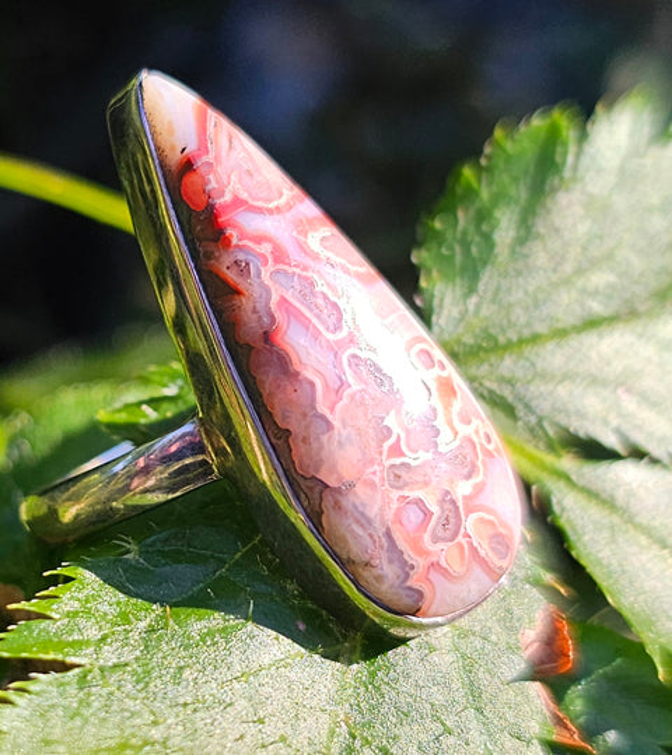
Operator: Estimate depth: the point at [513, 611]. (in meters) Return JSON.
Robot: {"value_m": 0.092}
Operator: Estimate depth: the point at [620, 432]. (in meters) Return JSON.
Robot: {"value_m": 0.104}
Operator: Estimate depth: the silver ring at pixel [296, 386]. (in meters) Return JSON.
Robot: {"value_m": 0.083}
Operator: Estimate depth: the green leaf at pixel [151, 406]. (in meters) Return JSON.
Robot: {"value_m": 0.099}
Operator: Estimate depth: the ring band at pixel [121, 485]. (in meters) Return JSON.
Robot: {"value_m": 0.091}
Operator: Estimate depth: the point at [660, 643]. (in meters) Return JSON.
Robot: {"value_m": 0.090}
